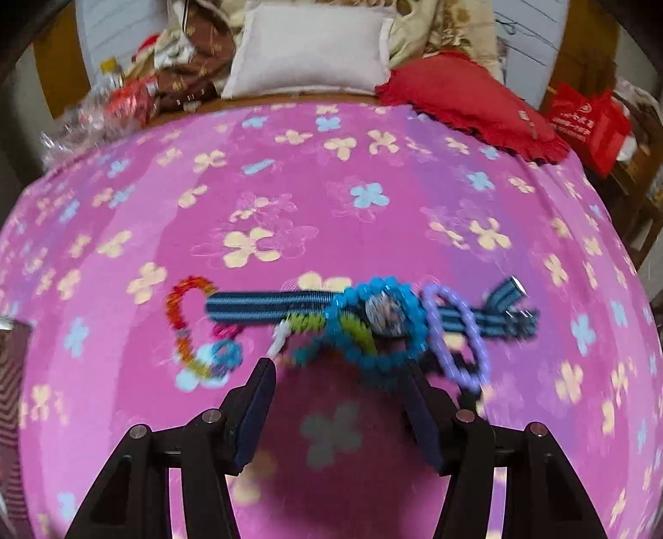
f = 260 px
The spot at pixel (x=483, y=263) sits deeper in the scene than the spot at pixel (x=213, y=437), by 0.141 meters.
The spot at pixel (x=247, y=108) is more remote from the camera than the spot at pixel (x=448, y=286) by 0.205 meters.
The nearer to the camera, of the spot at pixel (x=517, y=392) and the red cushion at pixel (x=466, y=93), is the spot at pixel (x=517, y=392).
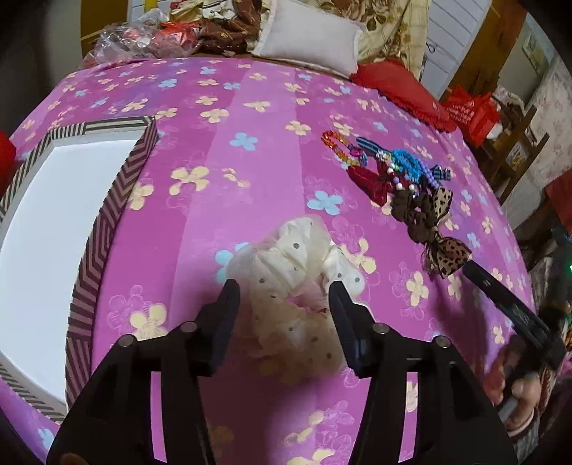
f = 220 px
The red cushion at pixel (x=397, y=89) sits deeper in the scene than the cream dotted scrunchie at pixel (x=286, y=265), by 0.405 meters.
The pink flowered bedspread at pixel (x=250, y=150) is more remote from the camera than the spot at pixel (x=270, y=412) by 0.133 meters.
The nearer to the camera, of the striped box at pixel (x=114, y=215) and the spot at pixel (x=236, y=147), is the striped box at pixel (x=114, y=215).
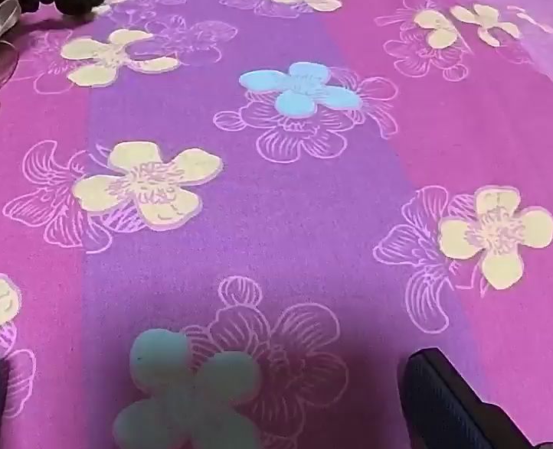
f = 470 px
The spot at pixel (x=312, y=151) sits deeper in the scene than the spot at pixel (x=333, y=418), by 0.050 meters.
